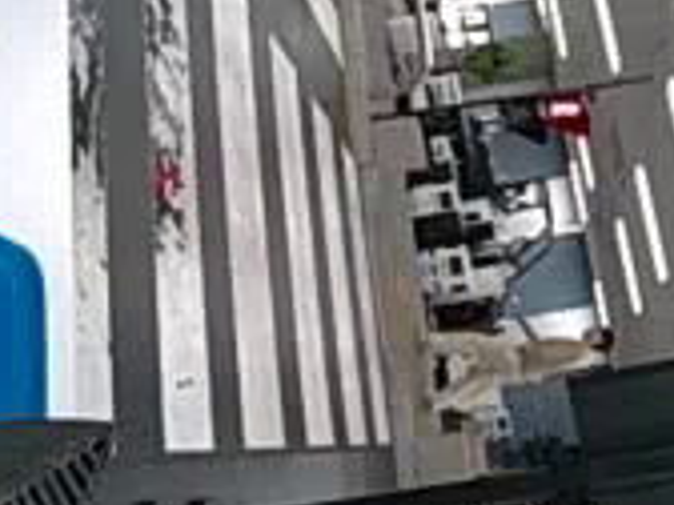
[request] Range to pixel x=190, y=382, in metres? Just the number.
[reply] 2.988
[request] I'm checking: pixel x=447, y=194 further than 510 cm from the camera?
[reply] yes
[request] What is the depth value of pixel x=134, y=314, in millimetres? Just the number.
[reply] 2644
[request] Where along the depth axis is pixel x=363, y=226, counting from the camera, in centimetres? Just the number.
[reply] 692.4
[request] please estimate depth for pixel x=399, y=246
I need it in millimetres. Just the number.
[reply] 7606
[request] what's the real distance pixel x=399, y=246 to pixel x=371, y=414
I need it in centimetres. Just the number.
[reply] 194.4
